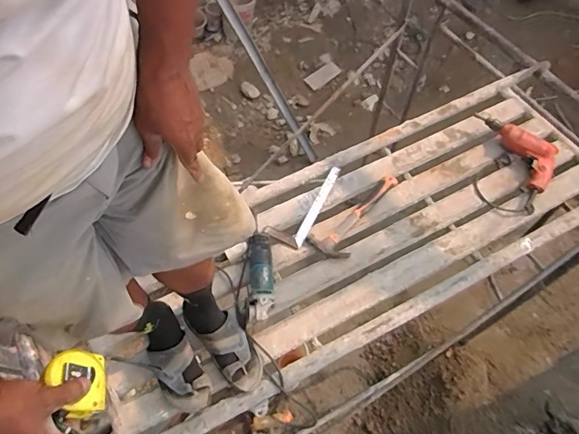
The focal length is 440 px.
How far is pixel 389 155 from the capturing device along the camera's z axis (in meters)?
1.39

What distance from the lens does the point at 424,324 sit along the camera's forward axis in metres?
2.70

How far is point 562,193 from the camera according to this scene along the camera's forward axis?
129.2cm

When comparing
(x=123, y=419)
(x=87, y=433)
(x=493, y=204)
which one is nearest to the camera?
(x=123, y=419)

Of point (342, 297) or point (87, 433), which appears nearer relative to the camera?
point (342, 297)

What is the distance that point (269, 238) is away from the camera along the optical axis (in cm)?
122.4

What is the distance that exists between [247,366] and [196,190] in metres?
0.53

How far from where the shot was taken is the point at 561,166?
1.39m

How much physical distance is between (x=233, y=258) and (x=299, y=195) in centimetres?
28.1

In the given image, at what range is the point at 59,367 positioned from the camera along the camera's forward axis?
51.5 cm

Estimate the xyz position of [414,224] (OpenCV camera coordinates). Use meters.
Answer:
(0.339, 0.020, 1.261)

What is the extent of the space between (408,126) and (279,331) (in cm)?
76.2

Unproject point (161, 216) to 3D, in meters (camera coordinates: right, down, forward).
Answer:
(-0.176, -0.001, 0.591)

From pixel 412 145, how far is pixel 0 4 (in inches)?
51.99

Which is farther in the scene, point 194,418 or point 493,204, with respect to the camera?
point 493,204

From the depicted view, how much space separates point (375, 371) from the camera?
263.1cm

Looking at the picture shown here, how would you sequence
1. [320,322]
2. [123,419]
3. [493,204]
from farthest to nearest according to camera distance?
[493,204]
[320,322]
[123,419]

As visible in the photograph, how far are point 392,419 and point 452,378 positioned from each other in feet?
1.26

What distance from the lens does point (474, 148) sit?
1.38 m

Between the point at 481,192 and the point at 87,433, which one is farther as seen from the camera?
the point at 87,433

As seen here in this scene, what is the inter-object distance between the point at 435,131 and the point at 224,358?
3.066ft

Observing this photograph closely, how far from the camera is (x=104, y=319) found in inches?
26.58

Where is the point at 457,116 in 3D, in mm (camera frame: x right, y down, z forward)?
(523, -320, 1436)
